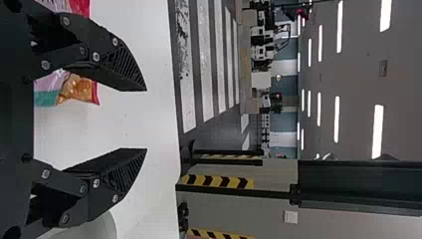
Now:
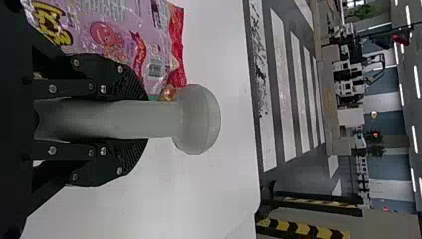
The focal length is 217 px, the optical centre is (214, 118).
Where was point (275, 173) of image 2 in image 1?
[194, 133]
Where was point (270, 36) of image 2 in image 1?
out of view
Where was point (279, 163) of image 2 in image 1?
[198, 123]
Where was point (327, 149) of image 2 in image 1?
[240, 109]
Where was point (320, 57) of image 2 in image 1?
[240, 20]
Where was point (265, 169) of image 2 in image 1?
[185, 130]
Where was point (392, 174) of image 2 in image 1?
[285, 127]
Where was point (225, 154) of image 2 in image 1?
[146, 135]
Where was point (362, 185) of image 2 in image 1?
[264, 137]
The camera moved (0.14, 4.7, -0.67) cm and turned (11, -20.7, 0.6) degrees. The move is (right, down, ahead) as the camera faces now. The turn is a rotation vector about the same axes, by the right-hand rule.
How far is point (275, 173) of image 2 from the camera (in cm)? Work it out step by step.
Same point in image 1: (194, 133)
Lens distortion: small
Without the rotation = (194, 133) rotated by (-11, 20.7, -0.6) degrees = (275, 177)
Disparity in y = 177 - 173 = 4 px, too small to triangulate
Depth by eye ≈ 269.1 cm
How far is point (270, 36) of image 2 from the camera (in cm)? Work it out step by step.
Same point in image 1: out of view, so can't triangulate
Depth by eye ≈ 300.9 cm
